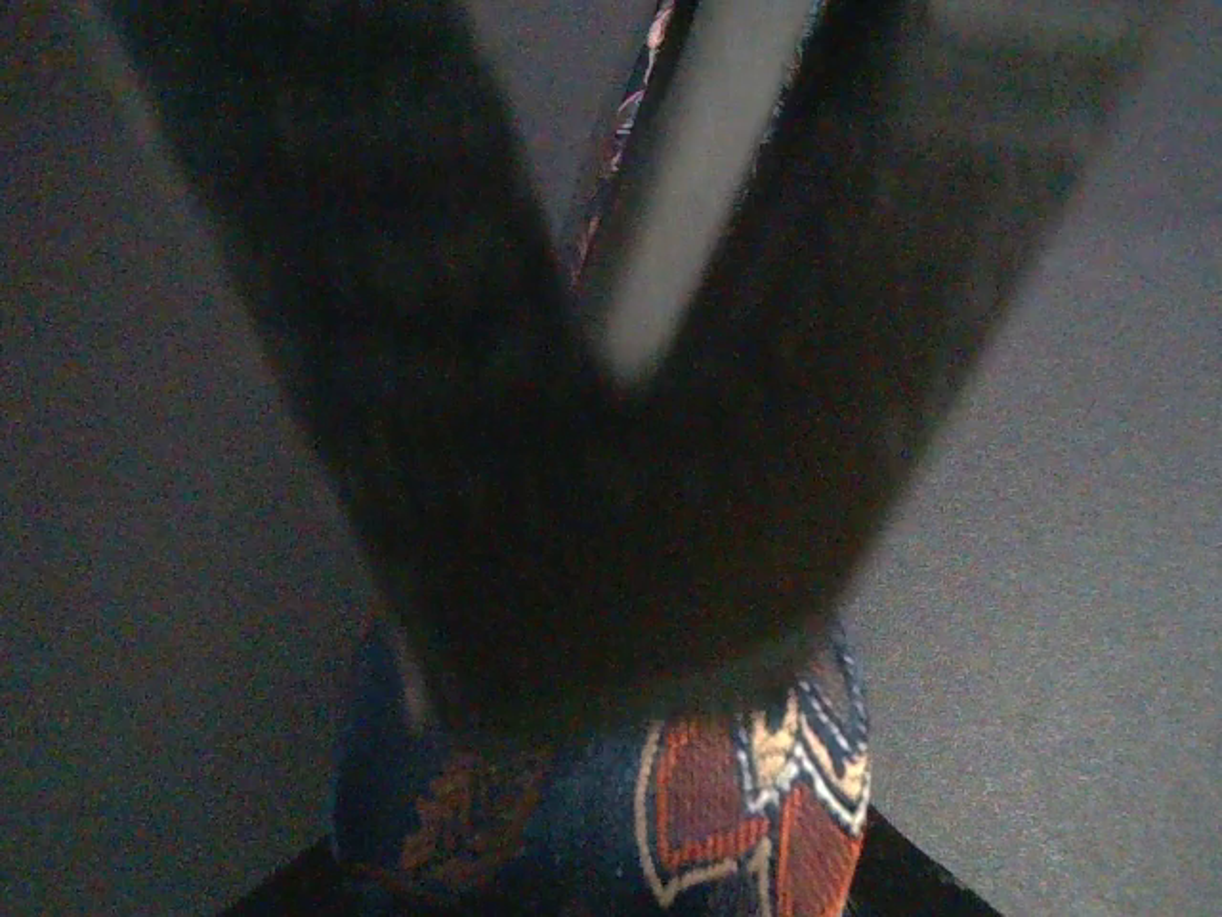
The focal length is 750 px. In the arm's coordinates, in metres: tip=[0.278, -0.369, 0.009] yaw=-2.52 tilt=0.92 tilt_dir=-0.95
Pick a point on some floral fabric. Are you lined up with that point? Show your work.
Floral fabric: at (764, 803)
Going straight down, the gripper lands at: (617, 729)
Error right in the image ≈ 0.010 m
Error up in the image ≈ -0.011 m
Image right, in the arm's axes = (cos(yaw), sin(yaw)) = (cos(-2.52), sin(-2.52)) = (-0.813, -0.582)
Image up, in the arm's axes = (-sin(yaw), cos(yaw)) = (0.582, -0.813)
Move = error right * image right + error up * image up = 0.010 * (-0.813, -0.582) + (-0.011) * (0.582, -0.813) = (-0.015, 0.003) m
Target = tip + move = (0.278, -0.369) + (-0.015, 0.003) = (0.263, -0.366) m
Distance to move = sqrt((-0.015)^2 + 0.003^2) = 0.015 m
Lined up (within 0.02 m)? 0.015 < 0.02, so yes
